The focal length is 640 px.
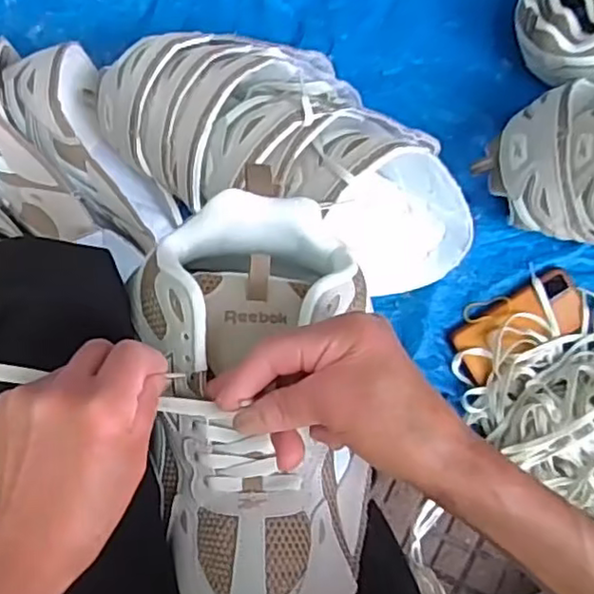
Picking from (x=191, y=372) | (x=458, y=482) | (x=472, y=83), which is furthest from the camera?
(x=472, y=83)

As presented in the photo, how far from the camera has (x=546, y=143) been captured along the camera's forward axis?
2.409ft

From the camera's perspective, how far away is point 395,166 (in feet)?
2.25

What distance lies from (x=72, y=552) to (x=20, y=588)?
0.03 m

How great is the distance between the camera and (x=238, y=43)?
0.65 meters

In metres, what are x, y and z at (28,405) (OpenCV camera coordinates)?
(-0.111, 0.045, 0.246)

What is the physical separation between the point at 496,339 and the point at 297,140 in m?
0.34

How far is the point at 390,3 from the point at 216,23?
215mm

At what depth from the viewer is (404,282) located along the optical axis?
2.588 feet

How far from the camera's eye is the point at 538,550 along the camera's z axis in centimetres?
28.5

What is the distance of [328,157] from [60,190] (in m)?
0.25

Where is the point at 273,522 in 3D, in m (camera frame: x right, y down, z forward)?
(-0.014, 0.119, 0.327)

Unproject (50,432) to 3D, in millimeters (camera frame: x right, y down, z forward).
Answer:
(-100, 55, 241)

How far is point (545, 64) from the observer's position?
2.608 feet

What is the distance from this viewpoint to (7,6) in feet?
2.35

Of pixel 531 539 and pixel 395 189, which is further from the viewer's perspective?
pixel 395 189

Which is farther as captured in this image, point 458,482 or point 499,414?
point 499,414

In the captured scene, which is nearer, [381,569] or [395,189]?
[381,569]

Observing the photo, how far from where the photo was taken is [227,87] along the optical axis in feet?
2.05

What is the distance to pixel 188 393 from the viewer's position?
325mm

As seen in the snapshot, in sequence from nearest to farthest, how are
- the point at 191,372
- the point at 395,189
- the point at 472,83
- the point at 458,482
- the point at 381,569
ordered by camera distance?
1. the point at 458,482
2. the point at 191,372
3. the point at 381,569
4. the point at 395,189
5. the point at 472,83

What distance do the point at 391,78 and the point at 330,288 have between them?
0.56 meters

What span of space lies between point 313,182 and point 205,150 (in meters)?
0.11
